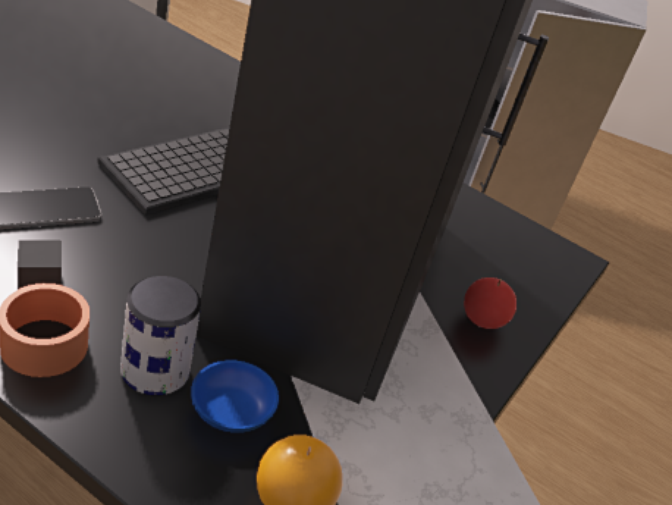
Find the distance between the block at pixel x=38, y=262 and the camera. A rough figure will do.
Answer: 37 inches
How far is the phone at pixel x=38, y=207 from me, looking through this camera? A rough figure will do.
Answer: 42 inches
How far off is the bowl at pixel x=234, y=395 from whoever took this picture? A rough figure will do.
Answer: 36 inches
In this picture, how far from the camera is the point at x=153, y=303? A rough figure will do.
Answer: 33 inches
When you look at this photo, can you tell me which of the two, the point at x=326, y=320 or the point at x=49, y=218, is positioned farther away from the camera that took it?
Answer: The point at x=49, y=218
